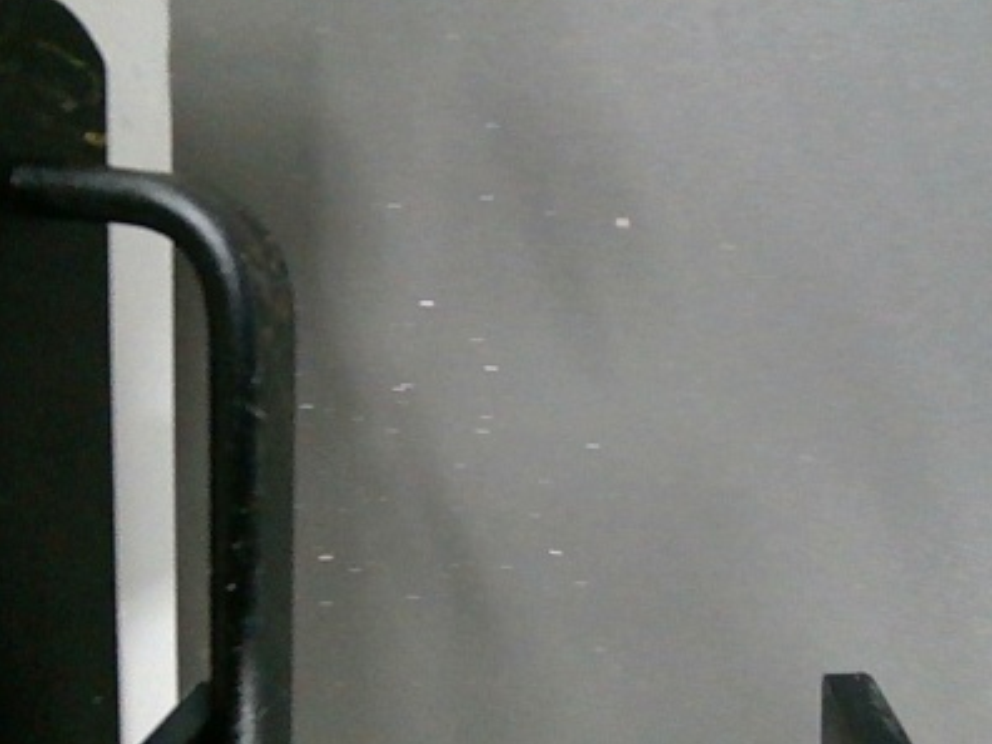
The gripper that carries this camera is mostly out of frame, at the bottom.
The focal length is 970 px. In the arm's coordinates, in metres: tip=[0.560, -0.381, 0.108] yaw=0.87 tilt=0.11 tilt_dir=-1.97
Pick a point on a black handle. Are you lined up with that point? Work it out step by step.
Black handle: pixel (246, 512)
Spot straight below the gripper: (610, 539)
Offset right in the picture ≈ -0.027 m
Offset up in the picture ≈ 0.052 m
Picture right, in the arm's axes = (cos(yaw), sin(yaw)) = (cos(0.87), sin(0.87)) = (0.645, 0.764)
Picture up, in the arm's axes = (-sin(yaw), cos(yaw)) = (-0.764, 0.645)
Move = offset right × picture right + offset up × picture up = -0.027 × (0.645, 0.764) + 0.052 × (-0.764, 0.645) = (-0.057, 0.013) m
Goal = tip + move = (0.560, -0.381) + (-0.057, 0.013) = (0.503, -0.368) m
Distance to move = √((-0.057)² + 0.013²) = 0.058 m
Lined up (within 0.02 m)? 0.058 ≥ 0.02, so no
